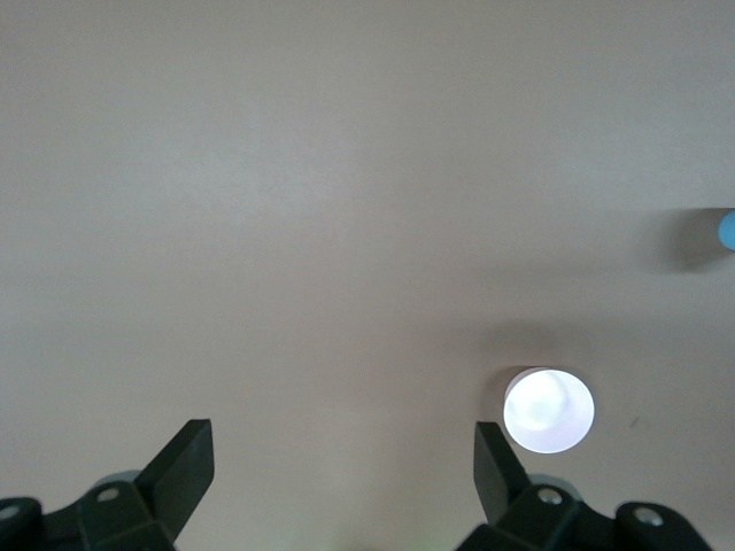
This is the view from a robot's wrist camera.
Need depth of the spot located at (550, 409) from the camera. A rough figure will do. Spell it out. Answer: Six hundred twelve millimetres
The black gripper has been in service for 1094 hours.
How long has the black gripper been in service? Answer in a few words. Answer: 1094 hours
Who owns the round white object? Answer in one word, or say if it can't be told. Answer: Unknown
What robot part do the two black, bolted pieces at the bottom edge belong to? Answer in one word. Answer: Gripper
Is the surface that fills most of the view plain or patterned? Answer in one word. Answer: Plain
